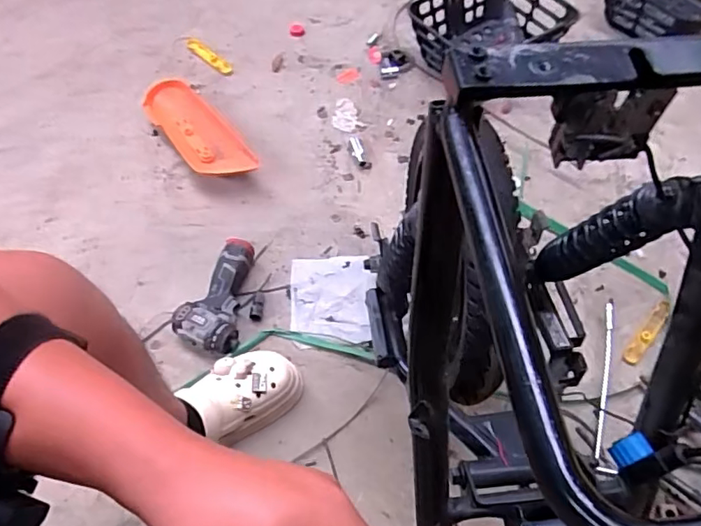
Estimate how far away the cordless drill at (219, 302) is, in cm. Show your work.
Opposite edges: (231, 238), (208, 353)
True size: about 20.7 cm
Size in the image = sqrt((231 - 208)^2 + (353 - 238)^2) = 117 px
Focal length: about 540 px
Depth = focal length * true size / size in the image = 540 * 20.7 / 117 = 95.5 cm
